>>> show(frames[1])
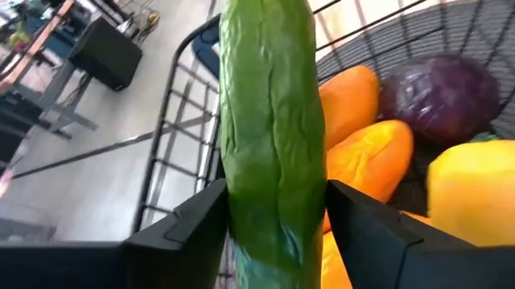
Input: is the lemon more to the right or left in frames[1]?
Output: right
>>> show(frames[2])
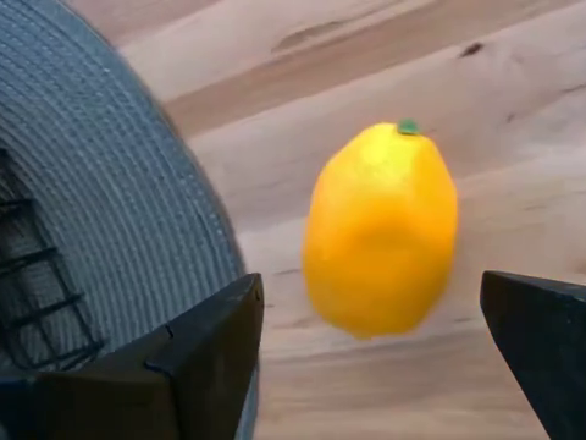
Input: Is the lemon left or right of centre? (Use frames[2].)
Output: right
